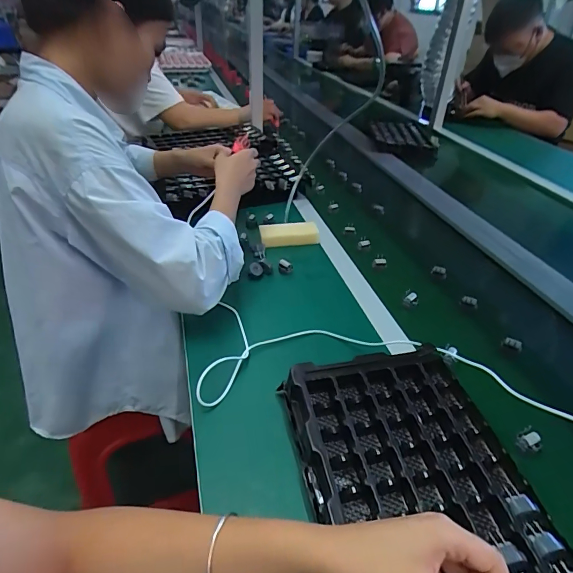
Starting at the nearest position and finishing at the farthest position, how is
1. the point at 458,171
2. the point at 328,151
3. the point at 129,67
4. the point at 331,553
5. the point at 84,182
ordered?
the point at 331,553 → the point at 84,182 → the point at 129,67 → the point at 328,151 → the point at 458,171

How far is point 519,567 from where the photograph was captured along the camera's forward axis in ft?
1.102

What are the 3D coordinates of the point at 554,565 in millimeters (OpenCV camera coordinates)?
(227, 236, 341)

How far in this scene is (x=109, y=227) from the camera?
0.522 metres

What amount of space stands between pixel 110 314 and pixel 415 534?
51.6 centimetres

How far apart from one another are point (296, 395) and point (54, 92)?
527mm

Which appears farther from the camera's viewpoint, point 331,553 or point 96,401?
point 96,401

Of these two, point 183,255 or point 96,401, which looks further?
point 96,401

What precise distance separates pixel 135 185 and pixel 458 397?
1.616ft

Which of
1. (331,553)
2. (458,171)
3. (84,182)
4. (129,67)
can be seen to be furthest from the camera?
(458,171)

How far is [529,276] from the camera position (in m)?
1.284

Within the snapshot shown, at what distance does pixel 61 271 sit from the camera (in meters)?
0.589

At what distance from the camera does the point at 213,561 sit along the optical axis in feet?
1.018

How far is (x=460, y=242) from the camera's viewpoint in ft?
4.625

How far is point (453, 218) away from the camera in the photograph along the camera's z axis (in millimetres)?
1367

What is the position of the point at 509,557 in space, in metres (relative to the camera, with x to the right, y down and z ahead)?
(0.189, 0.230, 0.341)

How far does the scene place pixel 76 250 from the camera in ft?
1.874

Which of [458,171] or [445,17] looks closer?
[445,17]

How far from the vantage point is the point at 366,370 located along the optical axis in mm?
495

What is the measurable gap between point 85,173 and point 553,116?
63.58 inches

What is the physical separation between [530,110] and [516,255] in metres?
0.570

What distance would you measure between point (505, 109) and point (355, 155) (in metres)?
0.662

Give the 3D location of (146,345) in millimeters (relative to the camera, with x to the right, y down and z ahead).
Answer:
(-230, 97, 658)
